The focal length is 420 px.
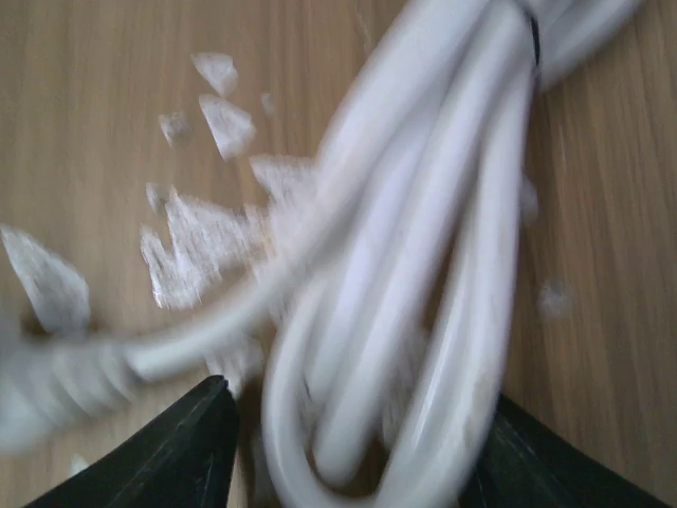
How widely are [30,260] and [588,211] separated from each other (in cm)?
14.7

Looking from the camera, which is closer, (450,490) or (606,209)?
(450,490)

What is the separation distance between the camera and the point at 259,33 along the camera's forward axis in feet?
0.389

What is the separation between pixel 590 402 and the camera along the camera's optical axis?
9.6cm

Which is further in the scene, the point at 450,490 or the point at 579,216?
the point at 579,216

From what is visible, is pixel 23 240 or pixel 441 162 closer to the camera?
pixel 441 162

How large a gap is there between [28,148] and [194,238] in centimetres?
5.7

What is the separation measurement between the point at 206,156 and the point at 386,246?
0.056 metres

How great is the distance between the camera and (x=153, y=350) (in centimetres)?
10.3

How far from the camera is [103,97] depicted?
118 mm

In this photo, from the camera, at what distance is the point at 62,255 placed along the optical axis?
0.362 feet

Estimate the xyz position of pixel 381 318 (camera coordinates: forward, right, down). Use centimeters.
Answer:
(8.9, 0.9, 1.3)

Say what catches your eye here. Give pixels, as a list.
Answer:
- bundled white cable [423, 265]

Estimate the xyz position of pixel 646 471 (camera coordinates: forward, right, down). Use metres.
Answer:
(0.093, 0.069, 0.049)

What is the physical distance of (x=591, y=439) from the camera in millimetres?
95

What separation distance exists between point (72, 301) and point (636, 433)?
0.467 feet

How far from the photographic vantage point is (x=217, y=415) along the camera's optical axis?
0.089 m

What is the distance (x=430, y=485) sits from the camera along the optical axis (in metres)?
0.077
